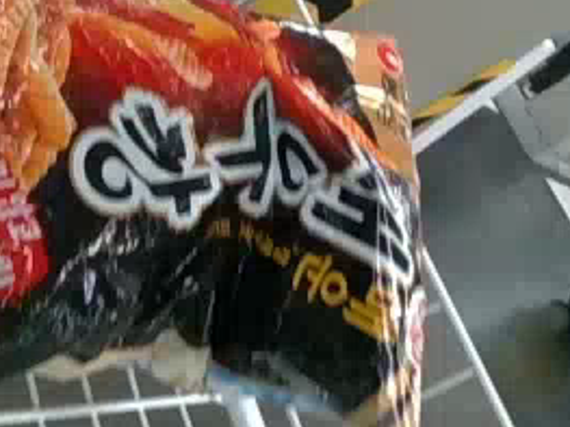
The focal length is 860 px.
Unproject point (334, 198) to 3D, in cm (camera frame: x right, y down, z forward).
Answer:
(1.5, -0.5, 26.1)

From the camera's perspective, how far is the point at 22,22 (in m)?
0.240

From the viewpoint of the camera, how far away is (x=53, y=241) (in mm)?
229

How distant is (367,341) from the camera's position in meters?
0.256

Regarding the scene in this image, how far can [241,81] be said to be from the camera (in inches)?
10.42

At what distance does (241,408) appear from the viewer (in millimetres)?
352

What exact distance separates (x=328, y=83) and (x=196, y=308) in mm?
85

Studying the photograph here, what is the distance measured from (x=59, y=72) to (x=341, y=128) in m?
0.088

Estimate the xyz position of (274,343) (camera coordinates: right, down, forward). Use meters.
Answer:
(-0.003, 0.038, 0.262)

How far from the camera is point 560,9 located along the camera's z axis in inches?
75.93

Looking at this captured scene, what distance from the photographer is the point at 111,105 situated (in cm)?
24.4

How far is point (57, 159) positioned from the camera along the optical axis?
23.2 centimetres

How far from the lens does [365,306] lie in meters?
0.256

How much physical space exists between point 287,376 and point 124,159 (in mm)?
81

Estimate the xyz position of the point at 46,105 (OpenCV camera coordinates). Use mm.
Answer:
(-66, -30, 233)

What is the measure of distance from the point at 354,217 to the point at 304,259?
19mm

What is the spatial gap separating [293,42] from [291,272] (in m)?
0.078
